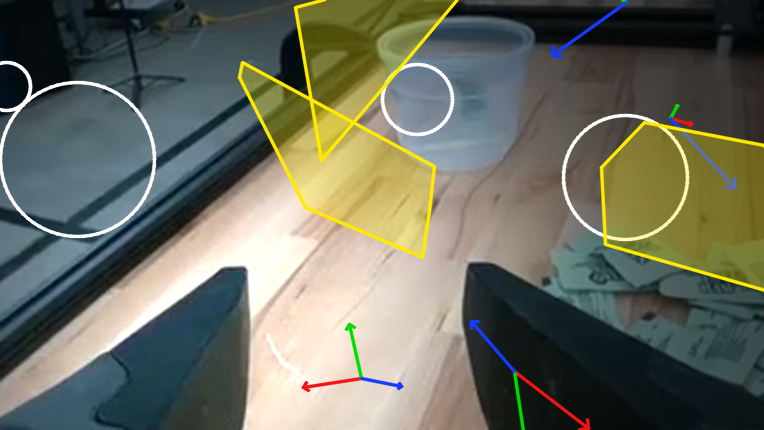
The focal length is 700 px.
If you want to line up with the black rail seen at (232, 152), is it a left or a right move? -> Left.
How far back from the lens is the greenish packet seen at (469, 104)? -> 45.4 cm.
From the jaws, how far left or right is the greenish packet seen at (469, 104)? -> 9.8 cm to the right.
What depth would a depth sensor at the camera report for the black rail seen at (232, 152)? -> 52.3 cm.
